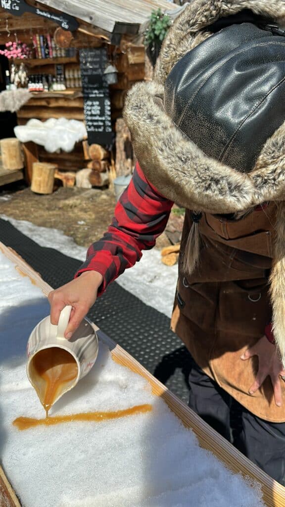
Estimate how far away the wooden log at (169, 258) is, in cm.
420.7
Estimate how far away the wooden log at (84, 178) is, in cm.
667.2
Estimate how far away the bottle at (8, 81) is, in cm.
723.0
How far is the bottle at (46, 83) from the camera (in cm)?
645.7
